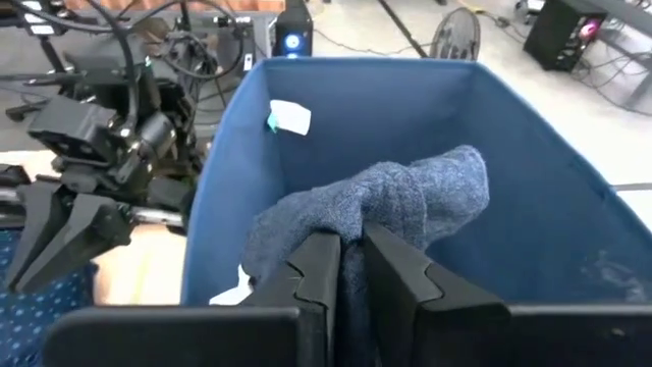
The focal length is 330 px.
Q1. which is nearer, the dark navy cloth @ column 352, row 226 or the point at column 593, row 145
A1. the dark navy cloth @ column 352, row 226

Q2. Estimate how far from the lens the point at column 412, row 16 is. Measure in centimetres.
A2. Looks like 353.4 cm.

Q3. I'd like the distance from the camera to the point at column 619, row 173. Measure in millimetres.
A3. The point at column 619, row 173 sits about 1930 mm away.

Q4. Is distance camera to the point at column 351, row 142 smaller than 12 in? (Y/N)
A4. N

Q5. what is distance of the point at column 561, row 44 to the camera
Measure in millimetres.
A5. Maybe 2734 mm.

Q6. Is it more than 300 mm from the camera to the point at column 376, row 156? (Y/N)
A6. Y

